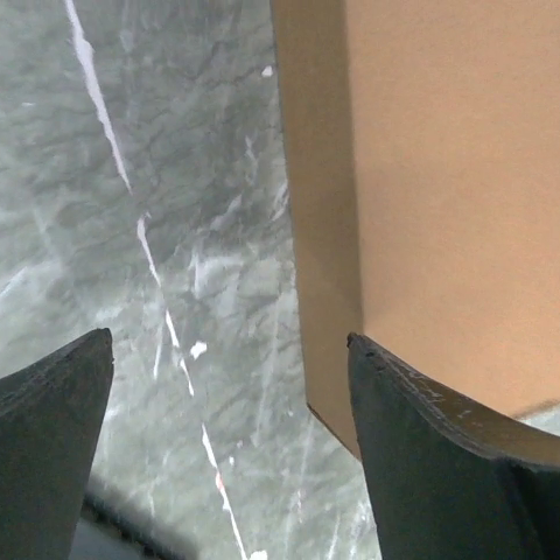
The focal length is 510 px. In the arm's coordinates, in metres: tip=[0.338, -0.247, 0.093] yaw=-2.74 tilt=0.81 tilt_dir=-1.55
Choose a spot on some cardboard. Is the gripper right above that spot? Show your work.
Cardboard: pixel (510, 139)
Where the gripper would land: (173, 299)
Offset right in the image ≈ 0.108 m
Offset up in the image ≈ 0.065 m
Image right, in the arm's axes = (cos(yaw), sin(yaw)) = (cos(-2.74), sin(-2.74)) = (-0.920, -0.391)
Image up, in the arm's axes = (-sin(yaw), cos(yaw)) = (0.391, -0.920)
Move = offset right × image right + offset up × image up = 0.108 × (-0.920, -0.391) + 0.065 × (0.391, -0.920) = (-0.074, -0.102) m
Goal = tip + move = (0.338, -0.247) + (-0.074, -0.102) = (0.264, -0.349) m
Distance to move = √((-0.074)² + (-0.102)²) = 0.126 m
Lined up (within 0.02 m)? 0.126 ≥ 0.02, so no
